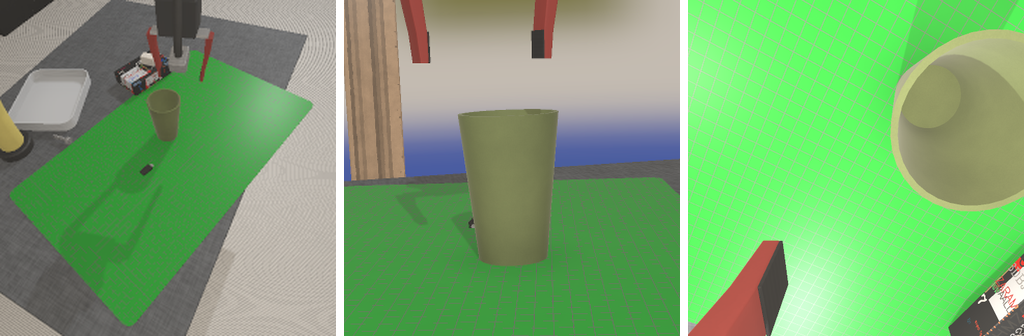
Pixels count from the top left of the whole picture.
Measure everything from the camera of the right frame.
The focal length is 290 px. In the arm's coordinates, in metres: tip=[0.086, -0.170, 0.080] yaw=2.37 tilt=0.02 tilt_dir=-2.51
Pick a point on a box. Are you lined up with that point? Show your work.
Box: pixel (1013, 301)
Going straight down, the gripper lands at: (885, 141)
Offset right in the image ≈ 0.114 m
Offset up in the image ≈ -0.137 m
Image right, in the arm's axes = (cos(yaw), sin(yaw)) = (cos(2.37), sin(2.37)) = (-0.717, 0.697)
Image up, in the arm's axes = (-sin(yaw), cos(yaw)) = (-0.697, -0.717)
Move = offset right · image right + offset up · image up = 0.114 · (-0.717, 0.697) + (-0.137) · (-0.697, -0.717) = (0.014, 0.178) m
Target = tip + move = (0.086, -0.170) + (0.014, 0.178) = (0.100, 0.008) m
Distance to move = √(0.014² + 0.178²) = 0.179 m
Lined up (within 0.02 m)? 0.179 ≥ 0.02, so no
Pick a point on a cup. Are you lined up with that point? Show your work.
Cup: pixel (983, 120)
Going straight down, the gripper lands at: (885, 141)
Offset right in the image ≈ 0.058 m
Offset up in the image ≈ 0.026 m
Image right, in the arm's axes = (cos(yaw), sin(yaw)) = (cos(2.37), sin(2.37)) = (-0.717, 0.697)
Image up, in the arm's axes = (-sin(yaw), cos(yaw)) = (-0.697, -0.717)
Move = offset right · image right + offset up · image up = 0.058 · (-0.717, 0.697) + 0.026 · (-0.697, -0.717) = (-0.060, 0.022) m
Target = tip + move = (0.086, -0.170) + (-0.060, 0.022) = (0.026, -0.148) m
Distance to move = √((-0.060)² + 0.022²) = 0.064 m
Lined up (within 0.02 m)? 0.064 ≥ 0.02, so no
